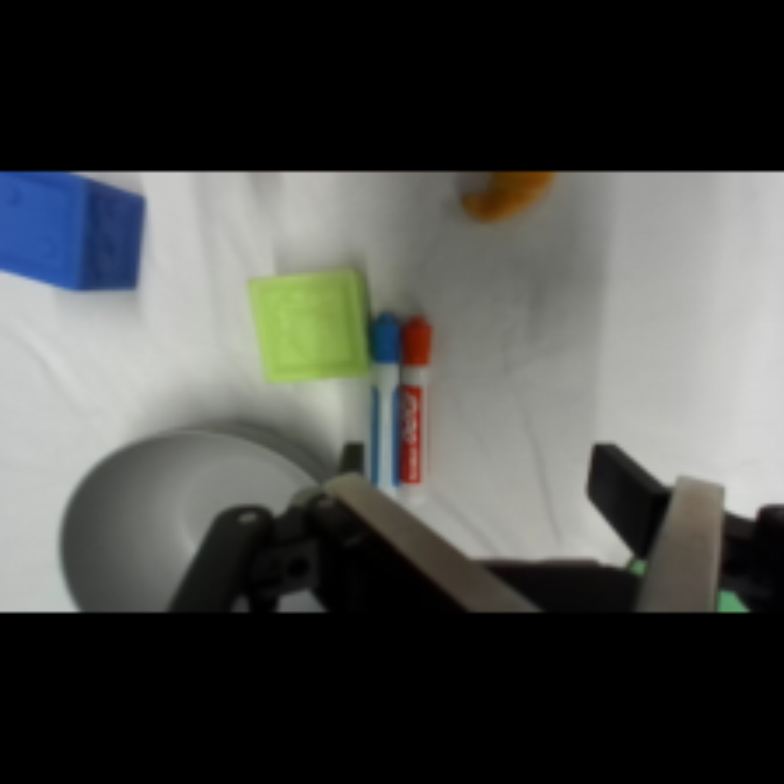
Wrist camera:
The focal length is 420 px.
Would it be a mistake to describe the blue pen near (x=386, y=337) as being to the left of the blue block near (x=61, y=229) in this photo?
[A] no [B] yes
[B]
Was the camera aimed too far left to have the grey bowl near (x=131, y=533) centred?
[A] yes [B] no
[B]
For an arm entering from the left edge of the camera's view, which of the blue pen near (x=386, y=337) or the blue block near (x=61, y=229) is first in line?
[A] the blue pen [B] the blue block
[B]
Pulling the grey bowl near (x=131, y=533) to centre it in the picture: is the leading edge its left or right side?
[A] left [B] right
[B]
